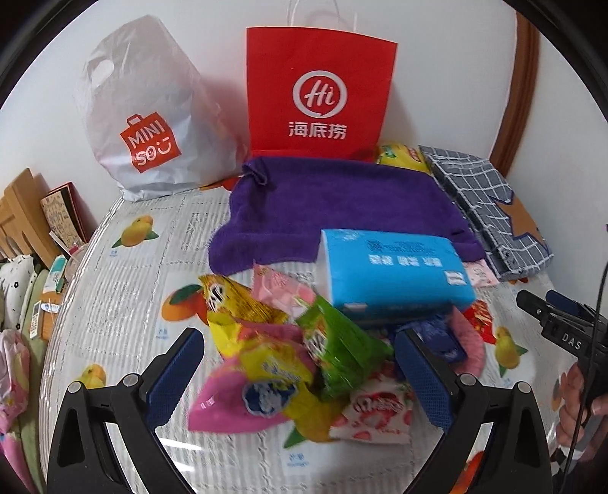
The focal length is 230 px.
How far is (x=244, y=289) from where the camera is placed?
196mm

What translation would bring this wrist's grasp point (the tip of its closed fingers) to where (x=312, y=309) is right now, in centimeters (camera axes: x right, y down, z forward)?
(0.9, -0.4, 2.4)

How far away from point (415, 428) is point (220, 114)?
0.488m

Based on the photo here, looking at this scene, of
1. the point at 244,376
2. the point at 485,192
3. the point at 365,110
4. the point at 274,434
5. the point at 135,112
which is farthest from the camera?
the point at 485,192

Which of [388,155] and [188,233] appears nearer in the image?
[188,233]

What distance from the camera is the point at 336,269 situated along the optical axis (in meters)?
0.191

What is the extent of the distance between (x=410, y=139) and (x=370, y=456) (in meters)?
0.603

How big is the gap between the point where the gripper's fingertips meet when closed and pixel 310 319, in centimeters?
3.1

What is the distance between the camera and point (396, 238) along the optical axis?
8.58 inches

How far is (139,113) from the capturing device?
22.1 centimetres

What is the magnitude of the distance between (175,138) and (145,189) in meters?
0.119

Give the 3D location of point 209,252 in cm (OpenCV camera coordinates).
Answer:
(-10.0, -1.3, 24.6)

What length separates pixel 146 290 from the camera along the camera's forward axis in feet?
0.756

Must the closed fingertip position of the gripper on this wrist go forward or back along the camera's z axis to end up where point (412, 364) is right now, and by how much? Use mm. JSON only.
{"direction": "back", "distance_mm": 42}

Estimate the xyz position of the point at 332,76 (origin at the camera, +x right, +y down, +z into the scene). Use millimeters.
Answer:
(49, -284, 267)

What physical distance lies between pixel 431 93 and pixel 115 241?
0.697 meters

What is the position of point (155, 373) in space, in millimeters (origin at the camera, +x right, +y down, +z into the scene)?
(-53, 40, 67)

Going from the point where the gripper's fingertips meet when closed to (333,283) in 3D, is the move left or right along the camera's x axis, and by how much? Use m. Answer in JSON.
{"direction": "right", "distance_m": 0.027}

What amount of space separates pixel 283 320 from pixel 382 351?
92 millimetres

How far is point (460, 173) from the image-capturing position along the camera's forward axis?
405 millimetres

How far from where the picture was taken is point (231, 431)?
4.81 inches

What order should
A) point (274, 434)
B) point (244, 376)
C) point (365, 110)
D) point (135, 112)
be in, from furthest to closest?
point (365, 110), point (135, 112), point (274, 434), point (244, 376)

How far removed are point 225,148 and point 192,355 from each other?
0.353 metres

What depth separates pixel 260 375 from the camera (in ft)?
0.417

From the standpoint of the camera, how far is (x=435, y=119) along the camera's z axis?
0.419 meters

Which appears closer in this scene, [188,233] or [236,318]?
[236,318]
